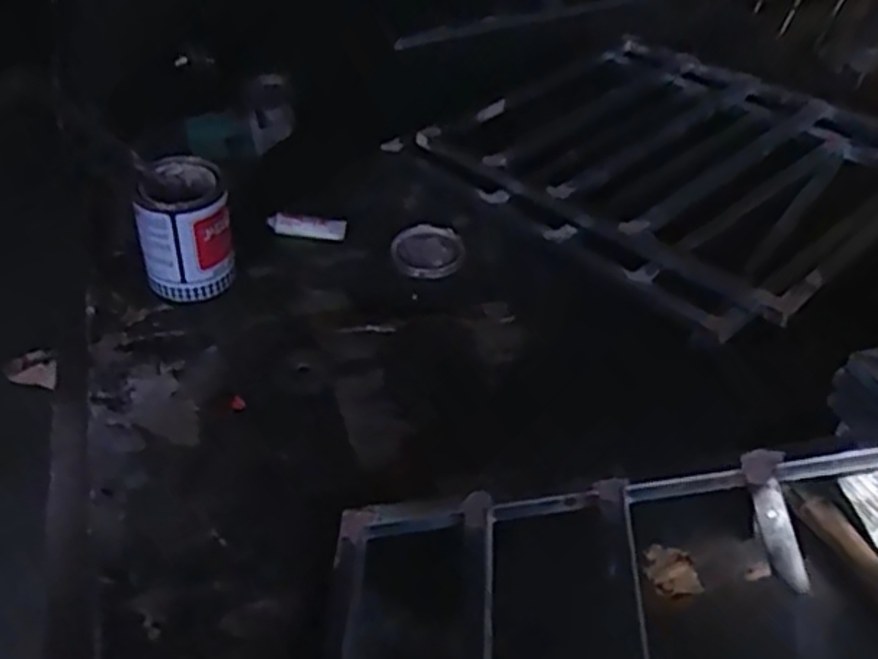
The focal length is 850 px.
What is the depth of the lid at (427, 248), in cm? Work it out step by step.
Edge pixels: (390, 252), (465, 252)
True size ≈ 9.4 cm
Apparent size = 465 - 390 = 75 px
Distance = focal length * true size / apparent size = 850 * 9.4 / 75 = 106.5 cm
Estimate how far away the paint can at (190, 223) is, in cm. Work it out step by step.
Edge pixels: (174, 155), (192, 303)
True size ≈ 17.4 cm
Apparent size = sqrt((192 - 174)^2 + (303 - 155)^2) = 149 px
Distance = focal length * true size / apparent size = 850 * 17.4 / 149 = 99.3 cm
